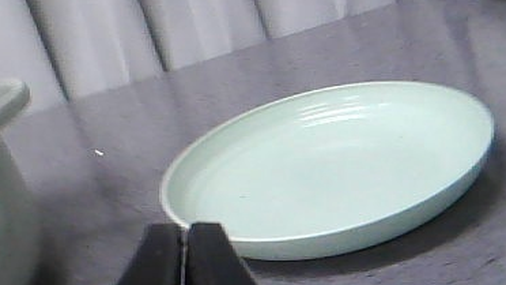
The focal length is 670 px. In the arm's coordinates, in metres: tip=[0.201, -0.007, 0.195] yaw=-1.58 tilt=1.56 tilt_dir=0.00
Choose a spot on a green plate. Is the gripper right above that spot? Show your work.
Green plate: at (335, 169)
Spot straight below the gripper: below the picture
Gap right in the picture: about 0.063 m
Gap up in the picture: about 0.278 m
Picture right, in the arm's axes = (cos(yaw), sin(yaw)) = (cos(-1.58), sin(-1.58)) = (-0.009, -1.000)
Picture up, in the arm's axes = (-sin(yaw), cos(yaw)) = (1.000, -0.009)
Move = gap right * picture right + gap up * picture up = 0.063 * (-0.009, -1.000) + 0.278 * (1.000, -0.009) = (0.277, -0.066) m
Goal = tip + move = (0.201, -0.007) + (0.277, -0.066) = (0.478, -0.073) m
Length of the move = sqrt(0.277^2 + (-0.066)^2) = 0.285 m
Lined up (within 0.02 m)? 0.285 >= 0.02, so no
